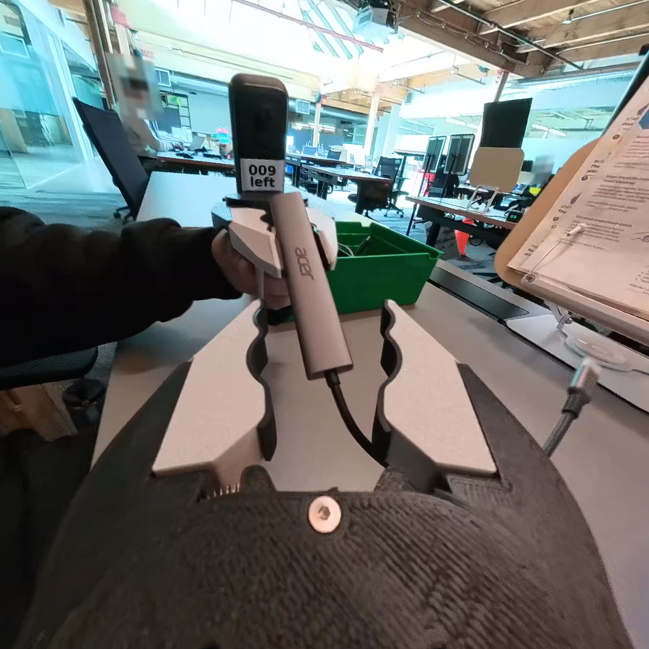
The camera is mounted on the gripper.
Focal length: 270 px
Question: What depth does the camera see the thin black lead seen at (347,417) at?
Answer: Seen from the camera, the thin black lead seen at (347,417) lies at a depth of 11.7 cm.

Question: what is distance between pixel (124,331) and the green bin seen at (379,277)
Answer: Pixel (124,331) and the green bin seen at (379,277) sit about 34.2 cm from each other.

Question: is the counter seen at (614,456) closer than 10 cm to the camera
Return a boolean.
Answer: false

Question: Tell me the distance from the camera to the green bin seen at (379,277).
Answer: The green bin seen at (379,277) appears at a camera distance of 43.0 cm.

Question: Is the hub seen at (309,281) less than 6 cm out from the lens? Return a boolean.
Answer: false

Question: Which one's nearer, pixel (271,28) or pixel (124,331)?
Answer: Comparing pixel (271,28) and pixel (124,331), the smaller distance from the camera belongs to pixel (124,331).

Question: How far does the camera sit from pixel (280,340)?
Answer: Pixel (280,340) appears at a camera distance of 36.6 cm.

